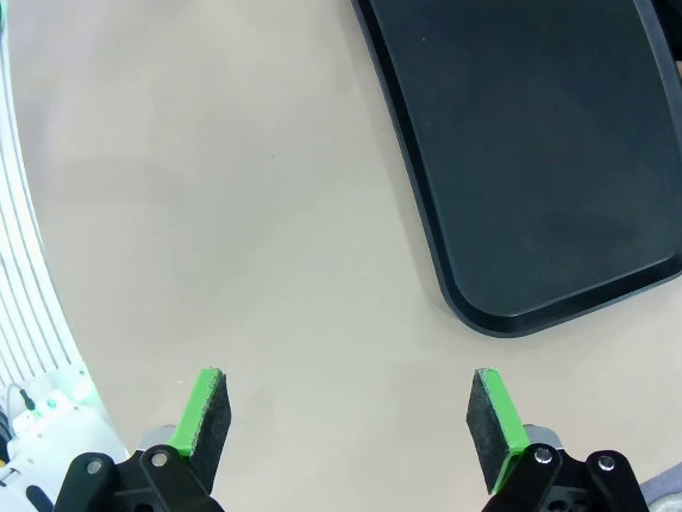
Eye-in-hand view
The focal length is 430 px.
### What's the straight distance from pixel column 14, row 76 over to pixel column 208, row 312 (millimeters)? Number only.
314

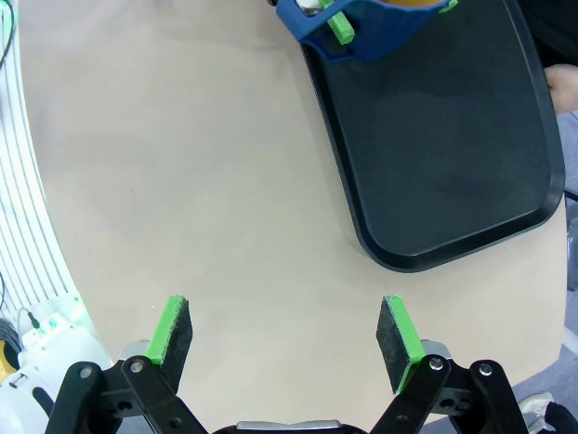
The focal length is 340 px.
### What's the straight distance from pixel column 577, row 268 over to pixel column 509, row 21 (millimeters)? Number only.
973

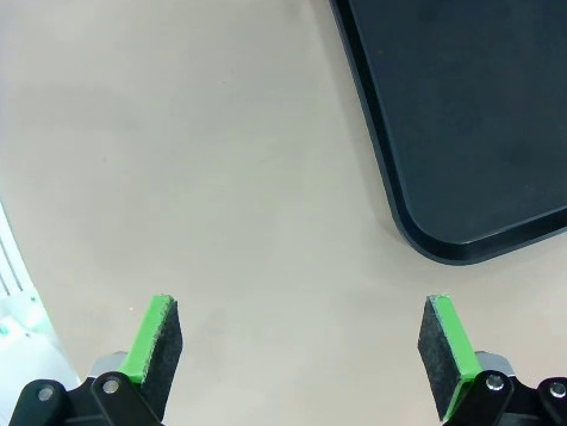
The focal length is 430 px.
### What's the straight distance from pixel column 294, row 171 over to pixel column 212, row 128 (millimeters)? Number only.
70

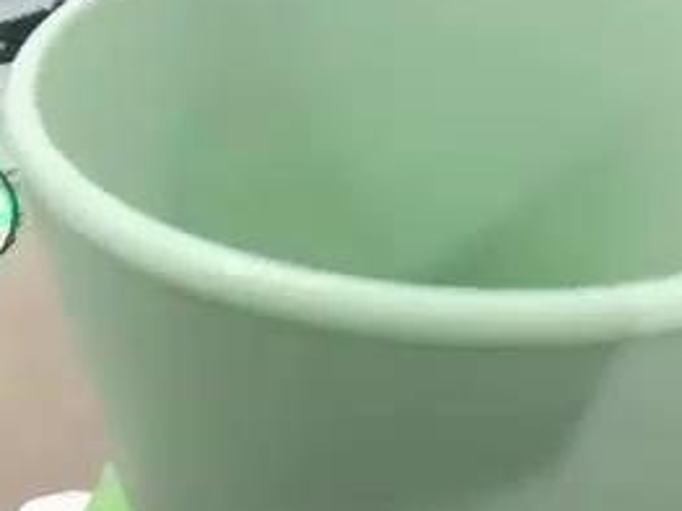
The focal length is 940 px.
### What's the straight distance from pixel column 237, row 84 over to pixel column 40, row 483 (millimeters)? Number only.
306

